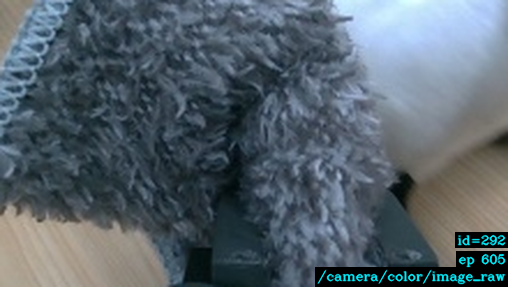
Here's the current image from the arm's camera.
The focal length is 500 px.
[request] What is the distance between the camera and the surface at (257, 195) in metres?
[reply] 0.085 m
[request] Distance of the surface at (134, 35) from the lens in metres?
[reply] 0.093 m
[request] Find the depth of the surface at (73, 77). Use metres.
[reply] 0.094 m
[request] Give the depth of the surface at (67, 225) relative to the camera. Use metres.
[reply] 0.207 m
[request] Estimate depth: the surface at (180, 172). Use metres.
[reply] 0.096 m
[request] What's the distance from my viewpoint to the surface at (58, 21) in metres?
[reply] 0.094 m
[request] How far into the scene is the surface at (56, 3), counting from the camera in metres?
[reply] 0.095 m
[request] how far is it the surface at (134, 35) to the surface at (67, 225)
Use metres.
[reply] 0.138 m
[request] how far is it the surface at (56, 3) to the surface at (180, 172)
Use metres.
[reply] 0.038 m
